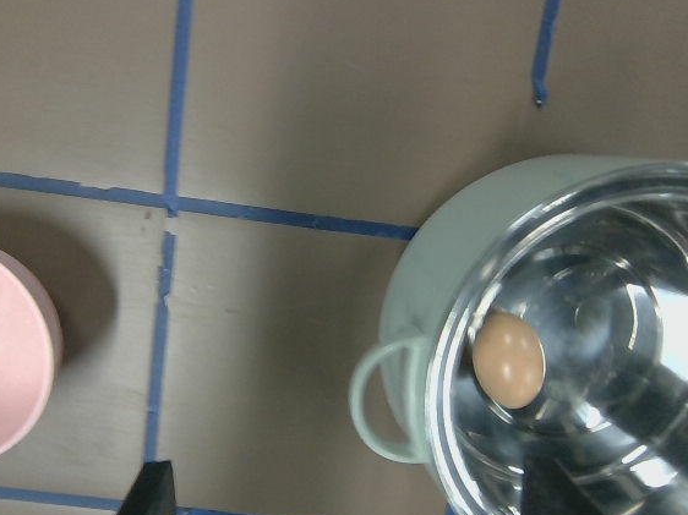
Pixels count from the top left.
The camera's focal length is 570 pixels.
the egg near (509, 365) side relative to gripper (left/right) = right
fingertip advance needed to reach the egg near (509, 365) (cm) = 19.0
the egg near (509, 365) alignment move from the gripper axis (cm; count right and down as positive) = [11.8, 2.2]
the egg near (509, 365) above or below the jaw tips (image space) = above
